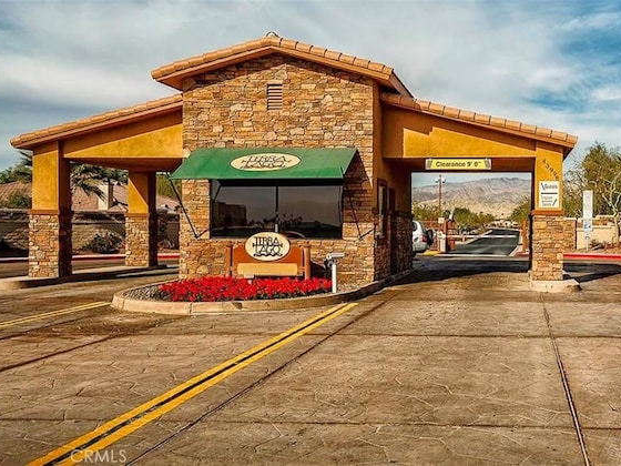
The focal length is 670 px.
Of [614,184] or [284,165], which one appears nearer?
[284,165]

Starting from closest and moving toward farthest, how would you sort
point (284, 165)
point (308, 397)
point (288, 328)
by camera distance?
point (308, 397), point (288, 328), point (284, 165)

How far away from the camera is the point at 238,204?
57.9ft

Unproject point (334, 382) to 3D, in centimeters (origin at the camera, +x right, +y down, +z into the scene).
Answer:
(26, 160, 715)

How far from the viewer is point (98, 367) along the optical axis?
26.1 feet

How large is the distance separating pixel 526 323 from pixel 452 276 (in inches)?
375

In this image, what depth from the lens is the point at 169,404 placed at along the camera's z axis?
633 centimetres

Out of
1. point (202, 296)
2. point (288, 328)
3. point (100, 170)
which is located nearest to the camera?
point (288, 328)

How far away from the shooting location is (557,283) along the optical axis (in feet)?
53.3

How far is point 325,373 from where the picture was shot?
756 cm

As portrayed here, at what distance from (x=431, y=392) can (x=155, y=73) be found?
42.5 feet

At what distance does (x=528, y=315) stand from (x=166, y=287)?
754 centimetres

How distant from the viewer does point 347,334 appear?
1019 centimetres

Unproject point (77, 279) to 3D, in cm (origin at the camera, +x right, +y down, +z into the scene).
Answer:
(-701, 138, 2019)

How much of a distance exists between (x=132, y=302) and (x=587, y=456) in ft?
33.5

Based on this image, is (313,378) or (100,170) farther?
(100,170)

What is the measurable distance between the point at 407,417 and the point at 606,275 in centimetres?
1770

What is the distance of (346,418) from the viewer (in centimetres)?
585

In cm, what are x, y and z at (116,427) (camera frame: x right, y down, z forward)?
(-162, 163, 563)

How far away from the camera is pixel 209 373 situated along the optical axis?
761 centimetres

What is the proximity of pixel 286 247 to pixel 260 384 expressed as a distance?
355 inches

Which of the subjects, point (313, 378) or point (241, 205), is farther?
point (241, 205)

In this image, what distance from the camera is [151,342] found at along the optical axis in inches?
381
